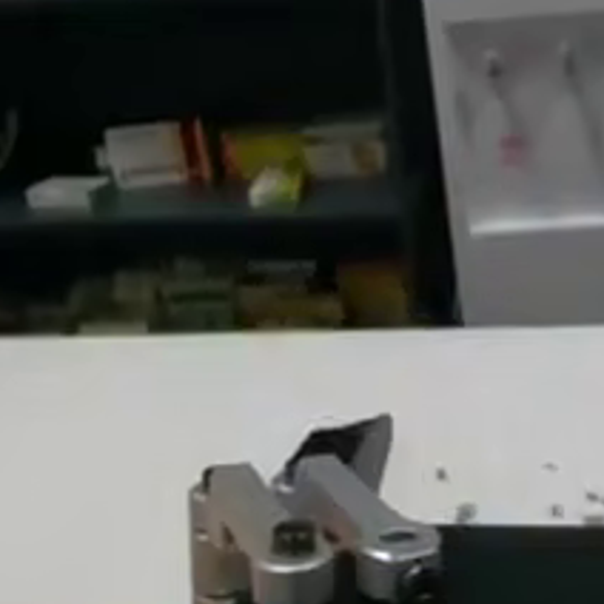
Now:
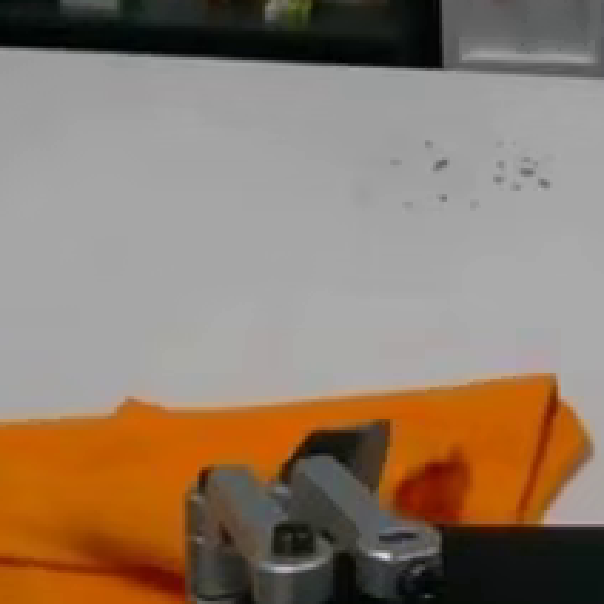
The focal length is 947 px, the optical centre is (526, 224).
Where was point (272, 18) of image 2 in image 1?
[258, 203]
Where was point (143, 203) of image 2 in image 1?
out of view
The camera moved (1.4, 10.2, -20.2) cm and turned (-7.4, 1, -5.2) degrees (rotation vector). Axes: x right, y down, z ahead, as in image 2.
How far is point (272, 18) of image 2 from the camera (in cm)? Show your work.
Match in image 1: (258, 203)
Lens distortion: small
Corrected for the turn = (258, 203) rotated by (7.4, -1, 5.2) degrees = (245, 54)
Disparity in y = 54 - 18 = 36 px
Pixels from centre = 54 - 224 = -170 px
Depth = (focal length * move down - pixels from centre * move ahead) / disparity = (947 * 10.2 - (-170) * (-20.2)) / 36 = (9659.4 - 3434) / 36 = 6225.4 / 36 = 172.9 cm
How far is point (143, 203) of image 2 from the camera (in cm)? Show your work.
Match in image 1: out of view, so can't triangulate
Depth by eye ≈ 56.4 cm
